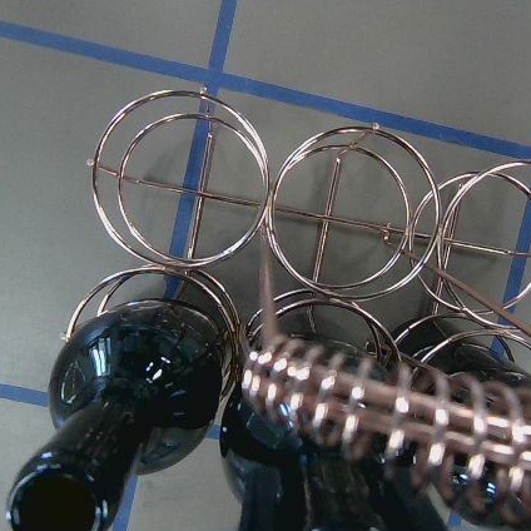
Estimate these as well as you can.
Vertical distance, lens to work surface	15.8 in
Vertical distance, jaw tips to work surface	9.8 in
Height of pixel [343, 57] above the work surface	0.0 in
